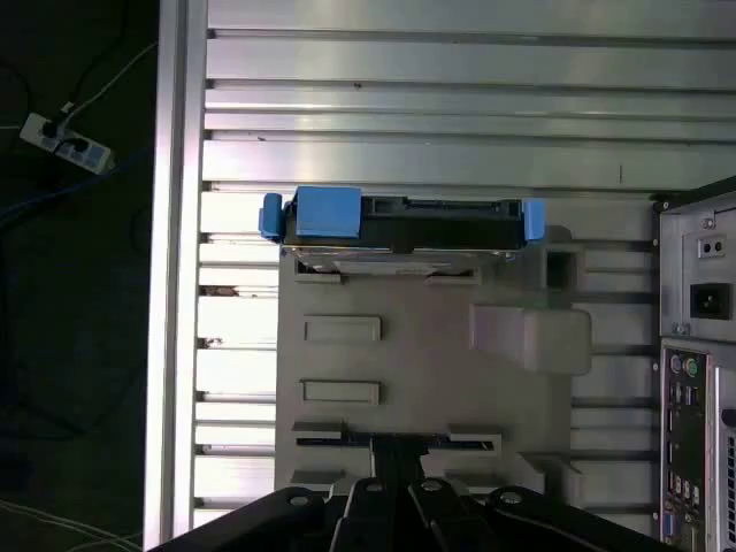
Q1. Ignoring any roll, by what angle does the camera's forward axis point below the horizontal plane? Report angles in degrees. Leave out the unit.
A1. 87

